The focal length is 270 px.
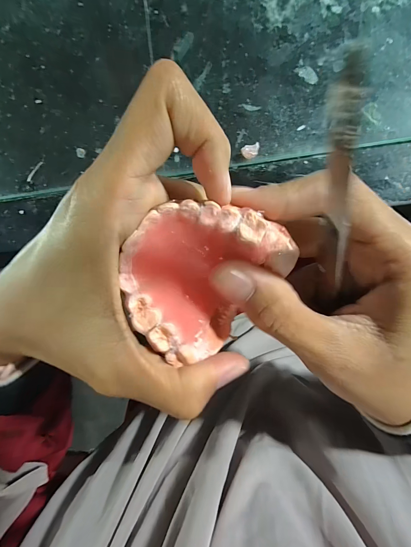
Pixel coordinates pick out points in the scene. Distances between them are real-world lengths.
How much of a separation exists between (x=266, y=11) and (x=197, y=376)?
183mm

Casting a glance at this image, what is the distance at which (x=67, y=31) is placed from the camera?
0.516 feet

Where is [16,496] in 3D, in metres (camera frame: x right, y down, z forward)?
(-0.128, 0.151, 0.181)

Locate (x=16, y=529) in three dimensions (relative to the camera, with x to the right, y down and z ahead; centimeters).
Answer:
(-12.1, 16.3, 17.0)

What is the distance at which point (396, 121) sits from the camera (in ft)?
0.45

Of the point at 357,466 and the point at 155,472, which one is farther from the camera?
the point at 155,472

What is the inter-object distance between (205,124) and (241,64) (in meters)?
0.10

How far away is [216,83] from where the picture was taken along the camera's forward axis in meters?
0.15

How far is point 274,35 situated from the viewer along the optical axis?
14.1 centimetres

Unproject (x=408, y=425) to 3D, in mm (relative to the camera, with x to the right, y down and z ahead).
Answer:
(89, 67, 117)

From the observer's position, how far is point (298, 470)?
15.8cm

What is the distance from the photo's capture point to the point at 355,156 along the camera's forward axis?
0.470ft

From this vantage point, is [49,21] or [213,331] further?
[49,21]

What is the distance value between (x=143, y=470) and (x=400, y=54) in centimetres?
28.1

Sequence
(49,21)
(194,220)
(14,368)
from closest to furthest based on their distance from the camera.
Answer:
(194,220)
(14,368)
(49,21)

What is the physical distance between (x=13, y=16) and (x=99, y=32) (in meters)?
0.06

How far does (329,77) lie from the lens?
0.464ft

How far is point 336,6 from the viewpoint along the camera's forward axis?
136 mm

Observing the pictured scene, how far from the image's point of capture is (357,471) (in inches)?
5.79

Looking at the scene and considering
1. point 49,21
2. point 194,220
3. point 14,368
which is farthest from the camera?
point 49,21

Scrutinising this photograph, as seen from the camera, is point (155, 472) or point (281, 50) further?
point (155, 472)

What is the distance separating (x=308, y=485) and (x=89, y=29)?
0.955 ft
